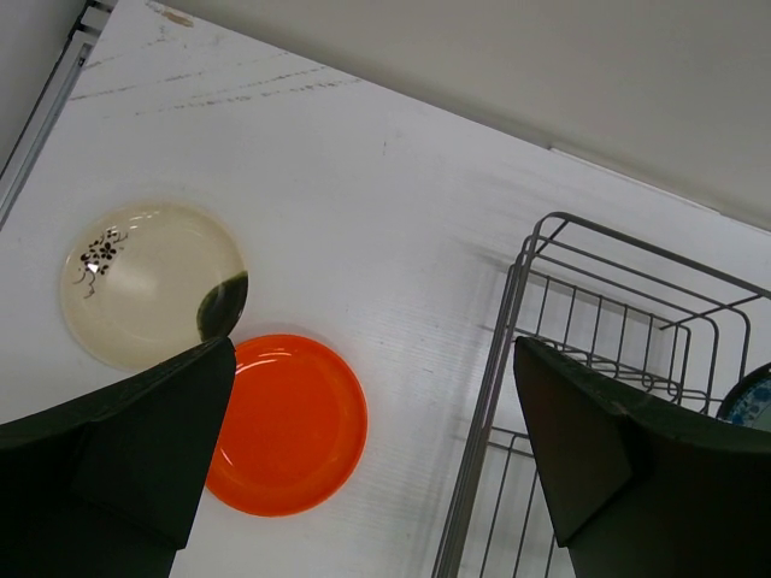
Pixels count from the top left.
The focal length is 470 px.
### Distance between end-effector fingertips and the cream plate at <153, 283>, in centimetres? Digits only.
33.5

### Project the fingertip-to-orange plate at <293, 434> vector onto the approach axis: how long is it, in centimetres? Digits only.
8.4

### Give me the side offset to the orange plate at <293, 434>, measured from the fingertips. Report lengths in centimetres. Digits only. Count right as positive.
-7.7

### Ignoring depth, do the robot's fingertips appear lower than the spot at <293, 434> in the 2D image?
no

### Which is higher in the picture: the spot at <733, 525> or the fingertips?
the fingertips

